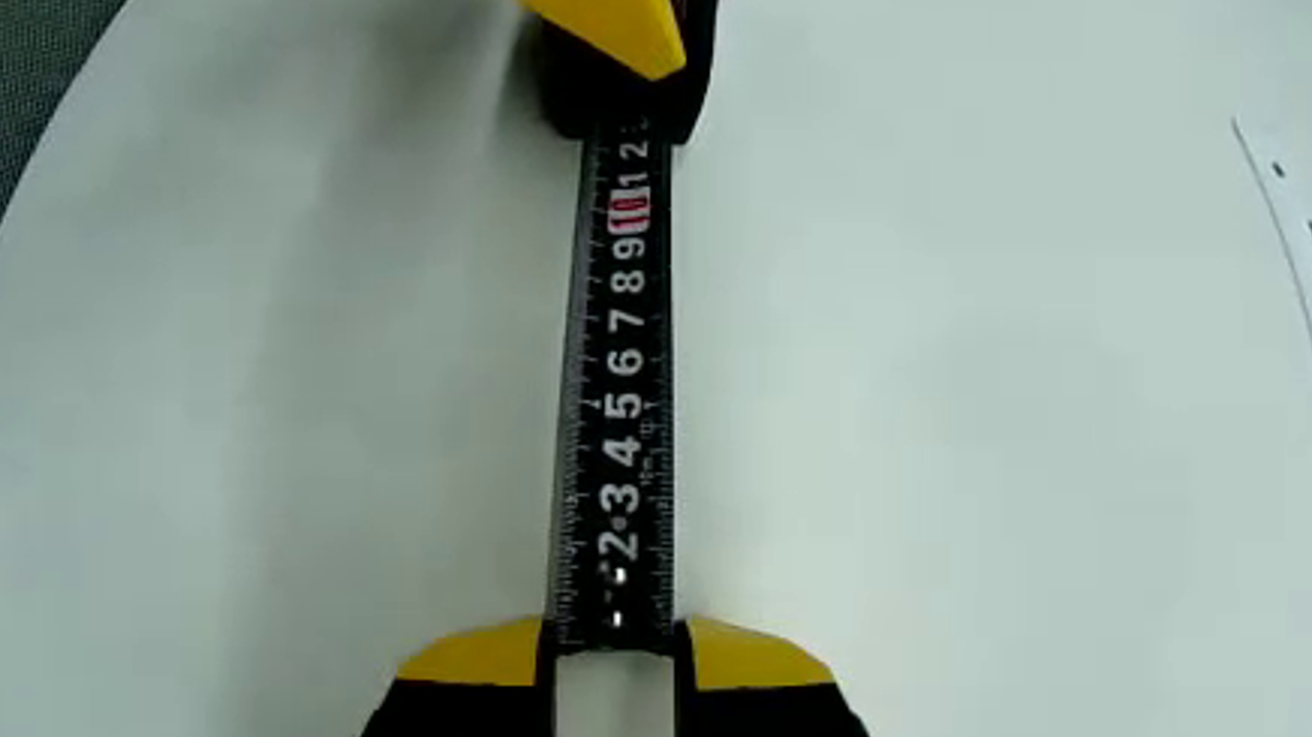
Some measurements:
**Question:** Does the tape measure at (609, 585) surpass 40 mm in width?
**Answer:** No

**Question:** What's the camera's distance to the tape measure at (609, 585) in mm?
**Answer:** 112

